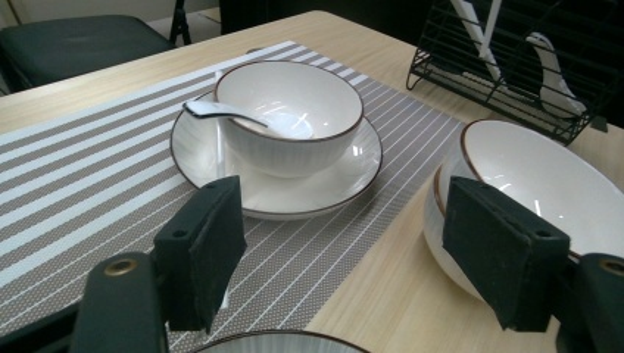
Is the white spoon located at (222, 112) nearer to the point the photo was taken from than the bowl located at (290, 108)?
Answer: Yes
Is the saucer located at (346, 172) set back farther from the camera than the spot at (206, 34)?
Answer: No
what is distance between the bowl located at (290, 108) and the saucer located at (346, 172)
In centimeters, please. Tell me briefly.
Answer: Looks like 8.0cm.
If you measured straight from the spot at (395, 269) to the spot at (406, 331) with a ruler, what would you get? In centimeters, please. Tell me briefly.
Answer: Roughly 4.4cm in a straight line.
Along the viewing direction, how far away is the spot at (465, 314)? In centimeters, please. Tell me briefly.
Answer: 21.9cm or so.
